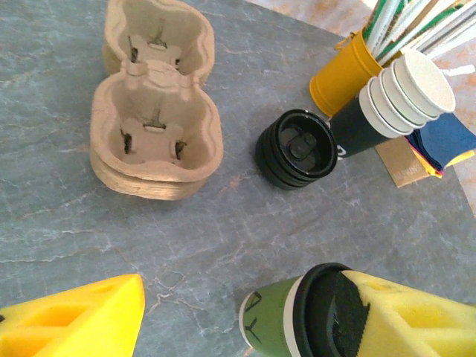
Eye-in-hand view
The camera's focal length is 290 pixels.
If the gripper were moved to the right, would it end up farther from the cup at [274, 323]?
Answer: No
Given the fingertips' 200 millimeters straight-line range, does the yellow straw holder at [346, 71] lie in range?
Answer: No
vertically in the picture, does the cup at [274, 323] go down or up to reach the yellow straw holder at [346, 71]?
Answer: Up
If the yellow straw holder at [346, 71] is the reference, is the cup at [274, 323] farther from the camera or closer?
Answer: Closer
